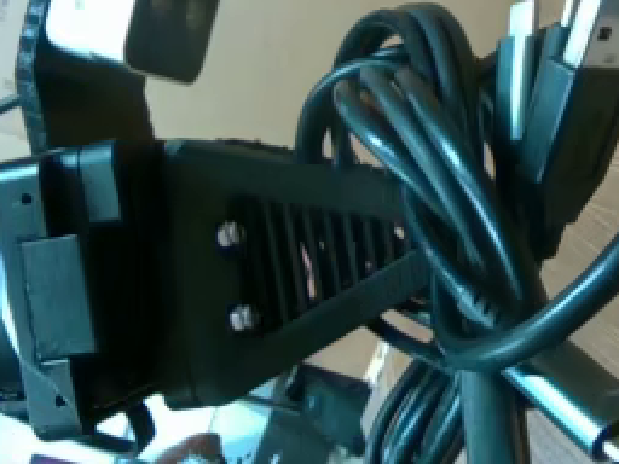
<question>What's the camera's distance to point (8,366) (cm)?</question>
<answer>around 21.4 cm</answer>
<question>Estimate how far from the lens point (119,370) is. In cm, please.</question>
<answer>around 19.1 cm</answer>
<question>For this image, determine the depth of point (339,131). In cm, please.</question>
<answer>around 19.9 cm</answer>
